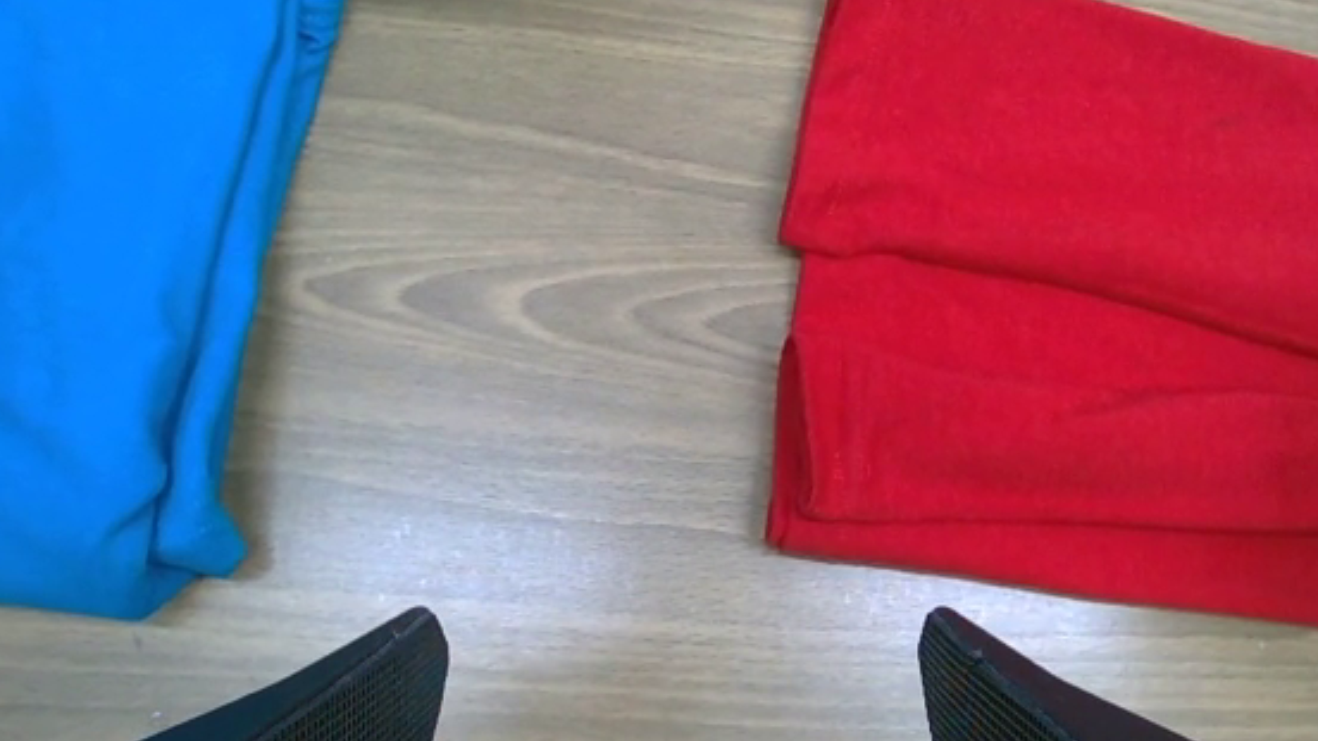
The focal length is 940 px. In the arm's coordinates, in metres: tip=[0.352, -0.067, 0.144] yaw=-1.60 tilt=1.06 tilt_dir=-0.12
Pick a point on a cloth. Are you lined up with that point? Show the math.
Cloth: pixel (134, 72)
Spot straight below the gripper: (626, 654)
Gap right in the picture ≈ -0.140 m
Gap up in the picture ≈ 0.155 m
Picture right, in the arm's axes = (cos(yaw), sin(yaw)) = (cos(-1.60), sin(-1.60)) = (-0.029, -1.000)
Picture up, in the arm's axes = (-sin(yaw), cos(yaw)) = (1.000, -0.029)
Move = gap right · picture right + gap up · picture up = -0.140 · (-0.029, -1.000) + 0.155 · (1.000, -0.029) = (0.159, 0.136) m
Target = tip + move = (0.352, -0.067) + (0.159, 0.136) = (0.511, 0.069) m
Length of the move = √(0.159² + 0.136²) = 0.209 m
Lined up (within 0.02 m)? 0.209 ≥ 0.02, so no
